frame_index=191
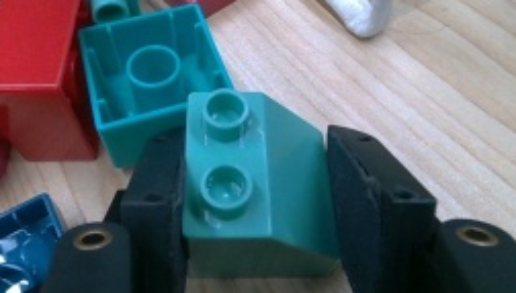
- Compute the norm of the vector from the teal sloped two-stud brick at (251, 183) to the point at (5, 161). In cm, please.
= 7.4
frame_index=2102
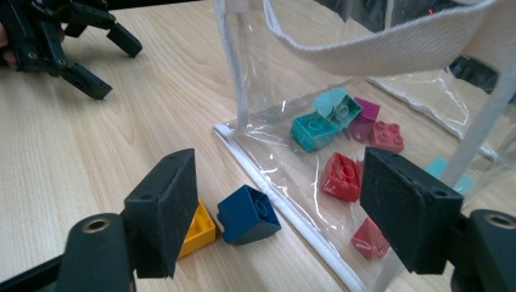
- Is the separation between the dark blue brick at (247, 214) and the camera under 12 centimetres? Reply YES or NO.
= NO.
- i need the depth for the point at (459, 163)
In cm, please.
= 9.4
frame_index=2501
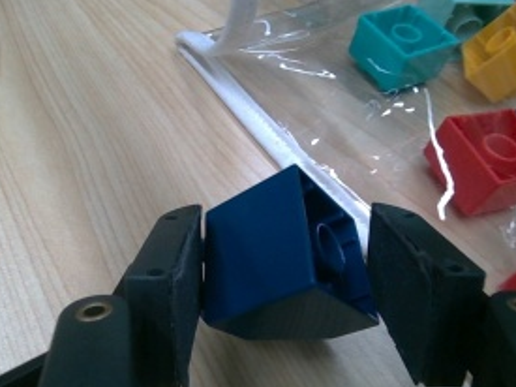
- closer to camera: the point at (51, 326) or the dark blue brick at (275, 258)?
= dark blue brick at (275, 258)
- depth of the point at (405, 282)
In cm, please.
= 7.8
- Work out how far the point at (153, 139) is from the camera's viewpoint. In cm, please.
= 15.9
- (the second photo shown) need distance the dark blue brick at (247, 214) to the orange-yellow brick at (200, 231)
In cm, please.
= 3.5
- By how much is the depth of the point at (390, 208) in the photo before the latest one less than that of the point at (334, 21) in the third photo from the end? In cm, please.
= 6.6
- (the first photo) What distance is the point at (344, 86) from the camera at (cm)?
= 13.2
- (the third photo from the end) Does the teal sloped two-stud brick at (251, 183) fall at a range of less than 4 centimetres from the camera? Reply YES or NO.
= NO.
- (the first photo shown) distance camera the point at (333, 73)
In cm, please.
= 13.5
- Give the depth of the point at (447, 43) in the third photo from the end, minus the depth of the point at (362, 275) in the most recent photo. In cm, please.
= 4.5
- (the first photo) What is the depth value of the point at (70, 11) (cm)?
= 10.1
